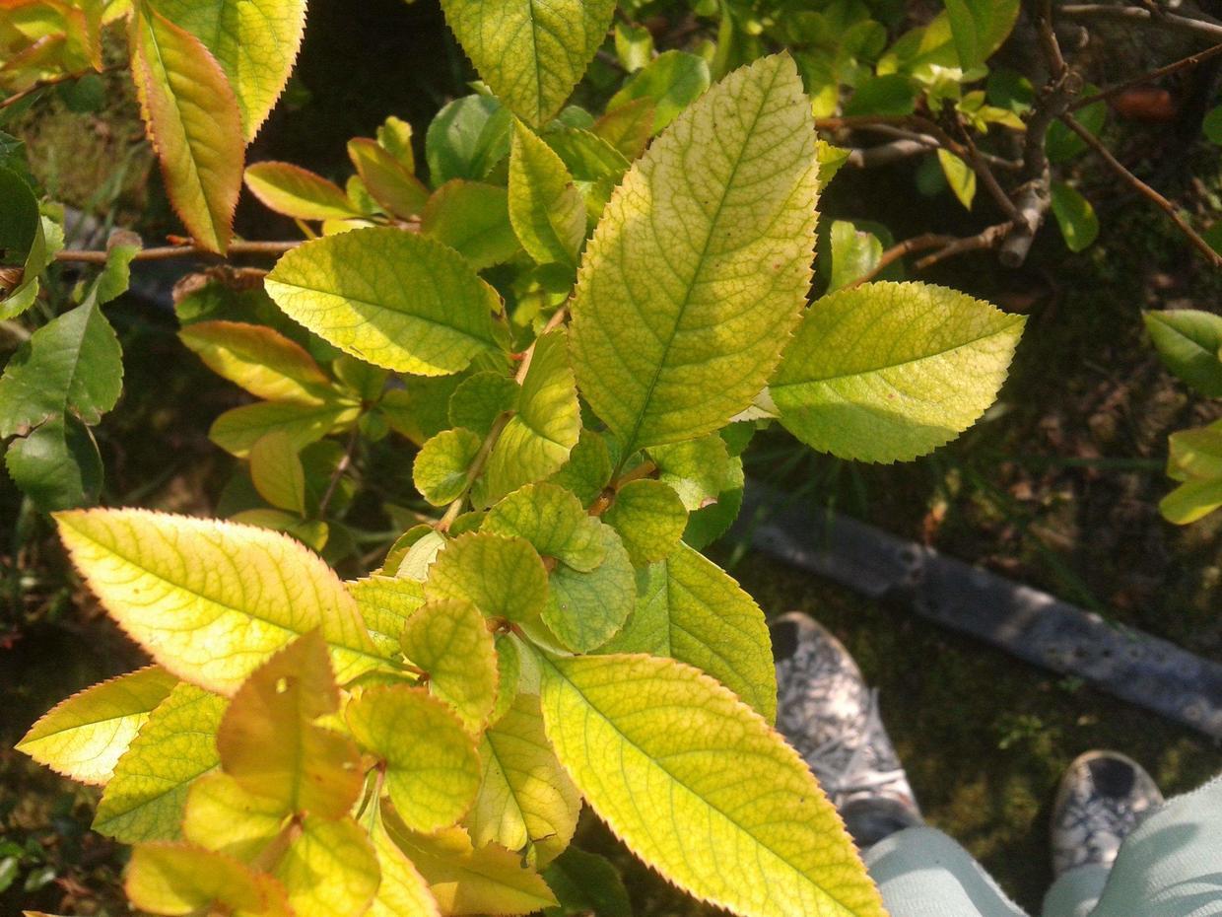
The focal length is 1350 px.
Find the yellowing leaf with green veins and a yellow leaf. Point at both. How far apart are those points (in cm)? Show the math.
Yellowing leaf with green veins: pixel (701, 261), depth ~ 28.4 cm
Yellow leaf: pixel (212, 594), depth ~ 26.9 cm
Offset in the image plane ~ 12.0 cm
Depth offset = 28.4 - 26.9 = 1.5 cm
Total distance = sqrt(offset in the image plane**2 + depth offset**2) = sqrt(12.0**2 + 1.5**2) = 12.1 cm
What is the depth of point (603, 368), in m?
0.296
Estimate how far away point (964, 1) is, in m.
0.378
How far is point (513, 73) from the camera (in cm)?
30.6
